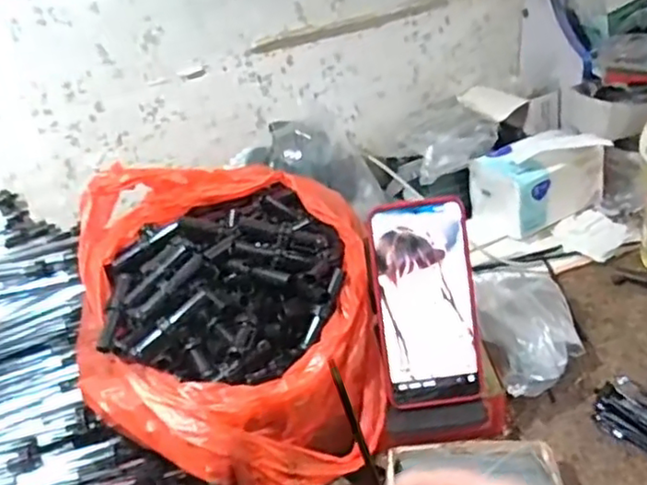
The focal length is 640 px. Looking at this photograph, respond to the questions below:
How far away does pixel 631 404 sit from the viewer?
52.3 centimetres

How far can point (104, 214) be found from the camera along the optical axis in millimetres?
600

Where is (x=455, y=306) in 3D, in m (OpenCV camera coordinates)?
(0.105, 0.052, 0.505)

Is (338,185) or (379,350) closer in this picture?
(379,350)

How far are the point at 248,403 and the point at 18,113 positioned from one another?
1.401 feet

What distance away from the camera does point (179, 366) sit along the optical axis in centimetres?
52.2

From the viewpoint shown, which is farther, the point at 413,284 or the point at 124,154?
the point at 124,154

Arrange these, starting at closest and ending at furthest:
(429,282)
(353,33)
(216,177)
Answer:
(429,282), (216,177), (353,33)

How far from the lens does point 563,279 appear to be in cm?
72.7

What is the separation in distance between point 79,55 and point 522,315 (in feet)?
1.705

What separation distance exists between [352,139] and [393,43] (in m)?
0.135

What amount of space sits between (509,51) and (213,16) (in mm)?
430

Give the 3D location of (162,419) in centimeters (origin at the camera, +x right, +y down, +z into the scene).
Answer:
(-12.0, 13.3, 49.4)

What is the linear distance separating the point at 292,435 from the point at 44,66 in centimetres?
46.2

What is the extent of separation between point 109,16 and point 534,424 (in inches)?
22.90

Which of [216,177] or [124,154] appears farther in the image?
[124,154]

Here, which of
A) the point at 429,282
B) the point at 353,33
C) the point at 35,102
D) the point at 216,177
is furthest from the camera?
the point at 353,33

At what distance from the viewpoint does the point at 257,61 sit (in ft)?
2.541

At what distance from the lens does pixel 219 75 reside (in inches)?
30.09

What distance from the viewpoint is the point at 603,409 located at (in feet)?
1.763

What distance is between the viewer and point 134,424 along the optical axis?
49.8 centimetres

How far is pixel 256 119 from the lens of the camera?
0.805 m

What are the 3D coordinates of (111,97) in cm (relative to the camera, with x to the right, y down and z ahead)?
(-22.8, -15.7, 73.0)
